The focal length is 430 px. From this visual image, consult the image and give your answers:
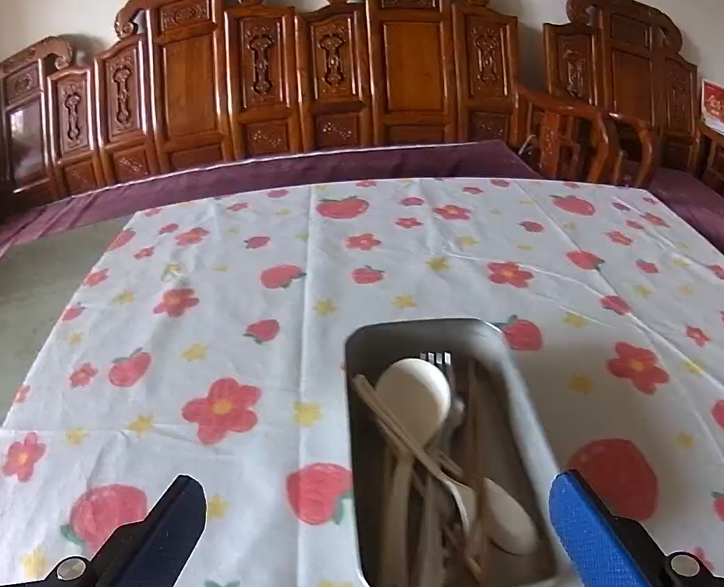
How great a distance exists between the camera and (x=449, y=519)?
0.795 feet

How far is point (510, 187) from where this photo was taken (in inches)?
27.99

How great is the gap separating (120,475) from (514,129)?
139.3 centimetres

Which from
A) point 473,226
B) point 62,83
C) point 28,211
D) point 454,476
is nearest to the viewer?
point 454,476

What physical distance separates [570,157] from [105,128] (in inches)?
56.86

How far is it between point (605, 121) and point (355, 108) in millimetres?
755

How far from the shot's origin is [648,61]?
3.829ft

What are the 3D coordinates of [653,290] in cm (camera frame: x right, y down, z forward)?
(36.6, -1.7, 45.5)

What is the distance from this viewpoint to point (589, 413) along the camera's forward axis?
1.021 feet

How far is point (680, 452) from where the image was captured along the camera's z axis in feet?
0.877

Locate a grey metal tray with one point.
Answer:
(366,552)

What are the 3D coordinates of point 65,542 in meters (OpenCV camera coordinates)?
(-0.231, 0.177, 0.227)

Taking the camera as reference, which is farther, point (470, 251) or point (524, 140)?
point (524, 140)

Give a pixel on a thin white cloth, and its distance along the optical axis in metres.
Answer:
(449,245), 0.538 metres

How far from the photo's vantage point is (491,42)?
1187 mm

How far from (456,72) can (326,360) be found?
3.899 feet

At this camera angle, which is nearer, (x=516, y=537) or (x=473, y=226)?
(x=516, y=537)

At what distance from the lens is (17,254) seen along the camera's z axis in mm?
669

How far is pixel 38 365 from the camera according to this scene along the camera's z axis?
39.2 centimetres
